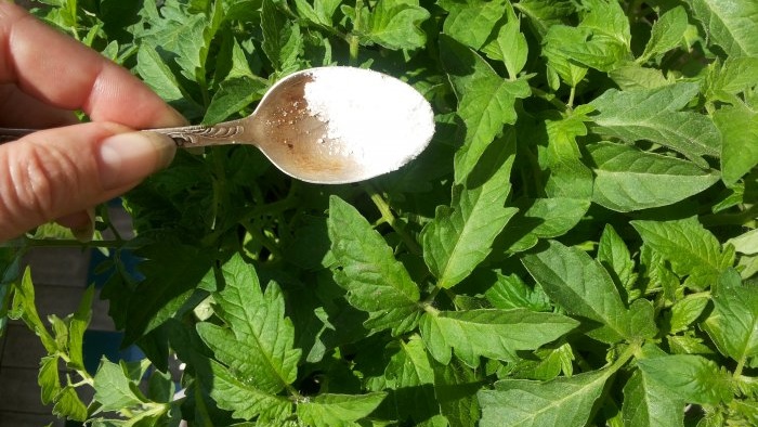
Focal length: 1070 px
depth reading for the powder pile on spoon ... 40.0 cm.
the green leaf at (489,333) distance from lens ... 37.0 cm.
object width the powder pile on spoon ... 3.4 cm.
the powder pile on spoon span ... 5.0 cm.
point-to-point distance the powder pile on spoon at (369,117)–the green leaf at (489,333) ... 9.3 cm.
